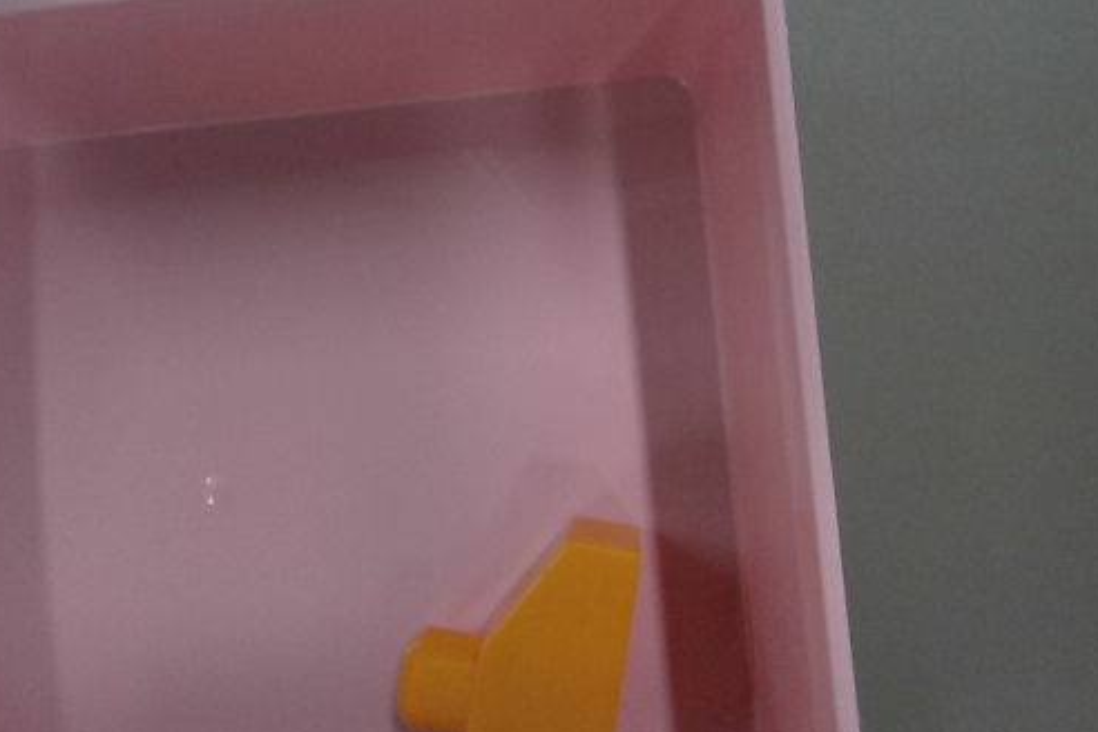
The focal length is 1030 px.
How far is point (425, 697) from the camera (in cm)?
27.3
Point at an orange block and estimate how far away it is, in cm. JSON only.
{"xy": [527, 692], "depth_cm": 26.7}
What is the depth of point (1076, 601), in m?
0.286
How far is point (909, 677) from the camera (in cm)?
28.8
